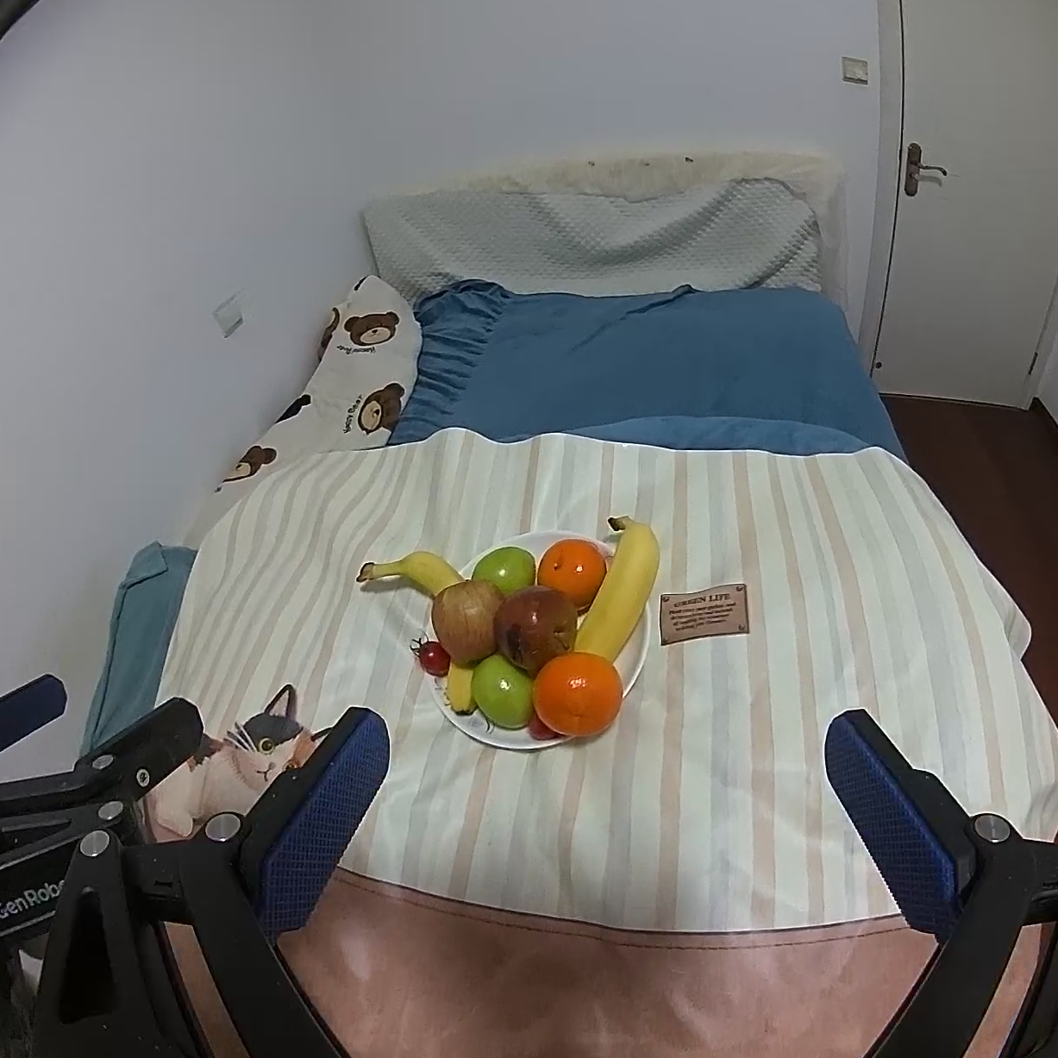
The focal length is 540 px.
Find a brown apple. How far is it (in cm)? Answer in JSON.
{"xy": [468, 620], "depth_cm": 39.4}
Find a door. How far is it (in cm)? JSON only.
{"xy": [979, 190], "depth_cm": 107.5}
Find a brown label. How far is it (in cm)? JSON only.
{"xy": [704, 617], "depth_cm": 41.6}
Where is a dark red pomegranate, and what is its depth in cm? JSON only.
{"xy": [536, 627], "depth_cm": 37.2}
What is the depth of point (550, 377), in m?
1.23
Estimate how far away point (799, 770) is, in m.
0.32
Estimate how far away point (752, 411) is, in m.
1.06
